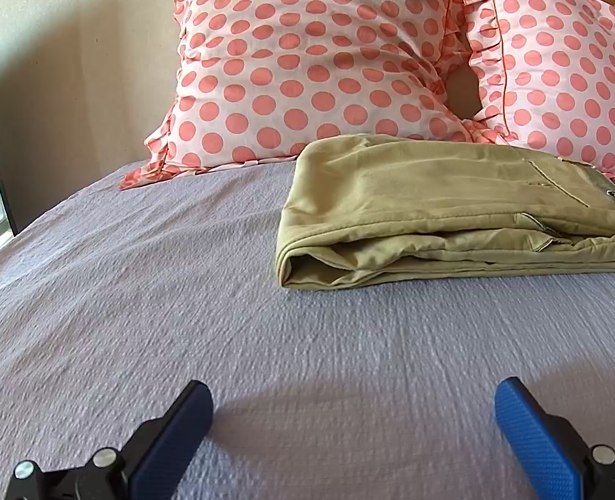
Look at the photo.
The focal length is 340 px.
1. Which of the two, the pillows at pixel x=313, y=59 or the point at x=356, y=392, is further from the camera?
The pillows at pixel x=313, y=59 lies farther out.
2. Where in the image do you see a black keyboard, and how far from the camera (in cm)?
There isn't a black keyboard in this view.
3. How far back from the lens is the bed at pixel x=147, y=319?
I'd say 16.4 cm.
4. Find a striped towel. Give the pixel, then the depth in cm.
The camera can't see the striped towel from here.
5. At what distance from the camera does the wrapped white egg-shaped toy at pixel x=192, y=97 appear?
I can't spot any wrapped white egg-shaped toy.
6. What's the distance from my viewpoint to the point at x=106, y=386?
Depth: 12.4 cm.
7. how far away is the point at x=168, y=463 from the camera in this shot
Roughly 7.3 cm.
